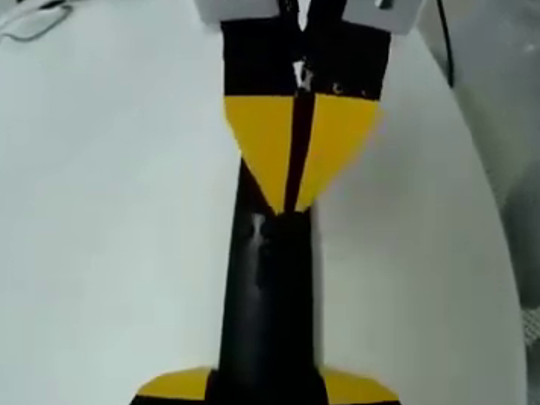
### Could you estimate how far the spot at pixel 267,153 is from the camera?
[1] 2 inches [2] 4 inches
2

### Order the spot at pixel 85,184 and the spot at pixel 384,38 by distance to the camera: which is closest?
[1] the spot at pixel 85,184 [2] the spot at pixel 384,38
2

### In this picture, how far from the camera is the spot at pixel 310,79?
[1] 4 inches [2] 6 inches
1

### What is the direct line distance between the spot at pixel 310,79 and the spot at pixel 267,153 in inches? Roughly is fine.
1 inch

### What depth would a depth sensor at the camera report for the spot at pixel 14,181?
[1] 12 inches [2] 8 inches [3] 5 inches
2

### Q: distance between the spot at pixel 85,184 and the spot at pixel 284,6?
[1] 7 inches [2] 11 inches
1

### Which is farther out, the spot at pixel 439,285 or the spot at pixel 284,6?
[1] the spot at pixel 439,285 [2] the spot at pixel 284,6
1

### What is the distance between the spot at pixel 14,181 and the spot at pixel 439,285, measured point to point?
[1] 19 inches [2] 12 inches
2

